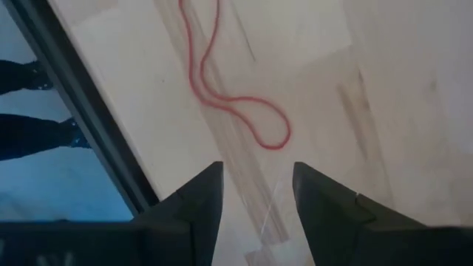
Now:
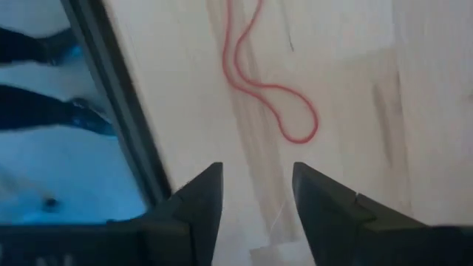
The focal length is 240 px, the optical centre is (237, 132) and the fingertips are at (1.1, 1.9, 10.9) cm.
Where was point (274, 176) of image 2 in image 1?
[256, 182]
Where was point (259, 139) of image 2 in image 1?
[236, 149]
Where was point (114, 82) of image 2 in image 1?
[84, 101]
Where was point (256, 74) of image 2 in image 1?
[224, 89]
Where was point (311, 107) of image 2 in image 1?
[282, 114]
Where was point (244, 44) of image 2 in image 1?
[208, 62]
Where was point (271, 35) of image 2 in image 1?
[232, 51]
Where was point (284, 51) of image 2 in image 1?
[247, 63]
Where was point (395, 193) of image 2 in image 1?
[375, 187]
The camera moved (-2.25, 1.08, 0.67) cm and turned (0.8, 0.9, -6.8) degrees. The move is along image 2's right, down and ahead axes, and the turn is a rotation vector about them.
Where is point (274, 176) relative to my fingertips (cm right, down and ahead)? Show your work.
In image 1: (256, 182)
Lens distortion: small
With the camera's turn undone = (256, 182) rotated by (-0.8, -0.9, 6.8) degrees = (246, 187)
Disparity in x = 246 - 274 = -28 px
Pixels from centre = 246 - 237 = 9 px
Depth = (focal length * move right - pixels from centre * move ahead) / disparity = (240 * (-2.25) - 9 * 0.67) / (-28) = (-540 - 6.03) / (-28) = -546.03 / (-28) = 19.5 cm
Right of the camera = (x - centre x) * depth / focal length = (274 - 237) * 19.5 / 240 = 3.0 cm
Down from the camera = (y - centre y) * depth / focal length = (176 - 132) * 19.5 / 240 = 3.6 cm
From the fingertips = (right, down, depth) - fingertips = (3.0, 3.6, 19.5) - (1.1, 1.9, 10.9) = (1.9, 1.7, 8.6) cm
Would the fingertips close on that exact spot? no
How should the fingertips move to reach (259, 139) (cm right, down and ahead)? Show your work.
In image 1: (236, 149)
Lens distortion: small
With the camera's turn undone = (236, 149) rotated by (-0.8, -0.9, 6.8) degrees = (230, 152)
Disparity in x = 230 - 259 = -29 px
Pixels from centre = 230 - 237 = -7 px
Depth = (focal length * move right - pixels from centre * move ahead) / disparity = (240 * (-2.25) - (-7) * 0.67) / (-29) = (-540 - (-4.69)) / (-29) = -535.31 / (-29) = 18.5 cm
Right of the camera = (x - centre x) * depth / focal length = (259 - 237) * 18.5 / 240 = 1.7 cm
Down from the camera = (y - centre y) * depth / focal length = (139 - 132) * 18.5 / 240 = 0.5 cm
From the fingertips = (right, down, depth) - fingertips = (1.7, 0.5, 18.5) - (1.1, 1.9, 10.9) = (0.6, -1.4, 7.6) cm
Would the fingertips close on that exact spot? no
